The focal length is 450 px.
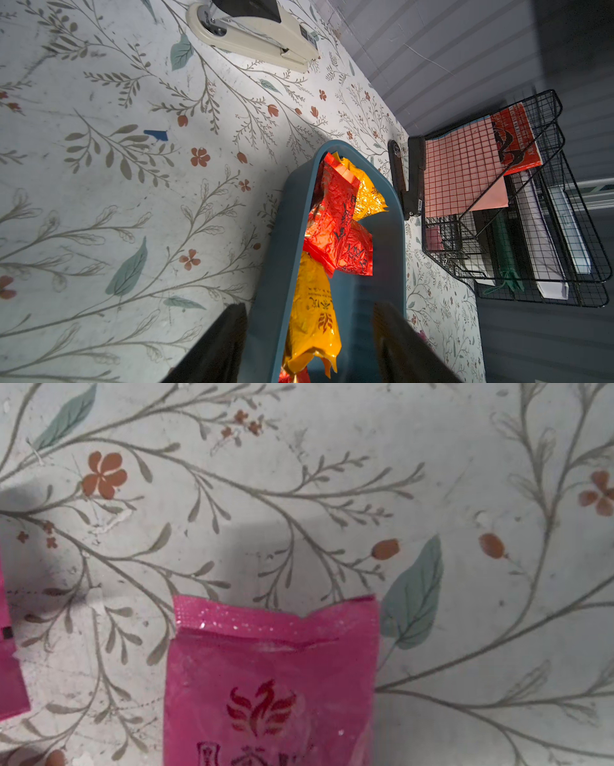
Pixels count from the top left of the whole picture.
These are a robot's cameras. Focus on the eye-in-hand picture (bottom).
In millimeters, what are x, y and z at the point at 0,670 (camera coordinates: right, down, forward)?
(-82, 24, 107)

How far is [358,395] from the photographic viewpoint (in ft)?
0.495

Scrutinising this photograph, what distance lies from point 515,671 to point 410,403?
0.084m

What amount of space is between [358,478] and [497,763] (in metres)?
0.094

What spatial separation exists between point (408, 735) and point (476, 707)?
0.022 metres

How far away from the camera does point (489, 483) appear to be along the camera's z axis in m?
0.149

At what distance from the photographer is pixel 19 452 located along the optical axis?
0.484ft

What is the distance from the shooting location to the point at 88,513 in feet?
0.480

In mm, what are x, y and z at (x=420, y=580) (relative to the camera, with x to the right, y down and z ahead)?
(34, 3, 147)

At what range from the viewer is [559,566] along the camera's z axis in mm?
148

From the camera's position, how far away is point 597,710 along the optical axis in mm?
144

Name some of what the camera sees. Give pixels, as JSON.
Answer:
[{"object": "small pink tea bag", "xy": [268, 714]}]

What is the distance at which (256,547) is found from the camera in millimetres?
147

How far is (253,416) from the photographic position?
150 mm

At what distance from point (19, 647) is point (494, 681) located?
15.8cm
